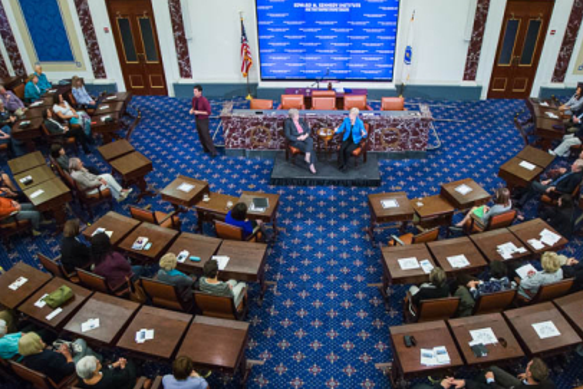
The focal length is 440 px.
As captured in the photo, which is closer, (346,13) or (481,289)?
(481,289)

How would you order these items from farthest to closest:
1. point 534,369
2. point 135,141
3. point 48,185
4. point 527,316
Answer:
point 135,141 → point 48,185 → point 527,316 → point 534,369

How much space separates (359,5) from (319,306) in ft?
29.7

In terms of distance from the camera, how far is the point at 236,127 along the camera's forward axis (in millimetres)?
10357

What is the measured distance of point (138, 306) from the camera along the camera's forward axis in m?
5.46

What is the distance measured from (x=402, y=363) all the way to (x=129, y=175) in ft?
20.7

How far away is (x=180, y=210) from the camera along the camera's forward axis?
8231mm

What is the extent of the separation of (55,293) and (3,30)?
1104 cm

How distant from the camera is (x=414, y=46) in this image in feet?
41.6

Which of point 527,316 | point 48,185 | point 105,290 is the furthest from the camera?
point 48,185

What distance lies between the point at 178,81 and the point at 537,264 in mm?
11010

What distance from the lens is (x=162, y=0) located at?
12.9 m

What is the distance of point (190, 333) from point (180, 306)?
0.81m

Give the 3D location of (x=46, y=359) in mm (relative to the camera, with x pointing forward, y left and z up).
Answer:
(4629, 2486, -1712)

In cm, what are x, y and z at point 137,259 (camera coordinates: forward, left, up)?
(677, 227, -100)

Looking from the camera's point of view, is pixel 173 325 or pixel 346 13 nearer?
pixel 173 325

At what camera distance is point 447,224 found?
7358 millimetres

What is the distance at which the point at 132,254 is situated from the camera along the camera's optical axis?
668cm

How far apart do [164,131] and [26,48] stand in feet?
17.3

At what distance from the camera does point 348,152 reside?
376 inches

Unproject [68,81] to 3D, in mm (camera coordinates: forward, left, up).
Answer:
(14058, 6406, 3189)

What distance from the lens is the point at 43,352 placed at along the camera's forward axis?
15.3 feet

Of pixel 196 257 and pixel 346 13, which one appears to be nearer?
pixel 196 257
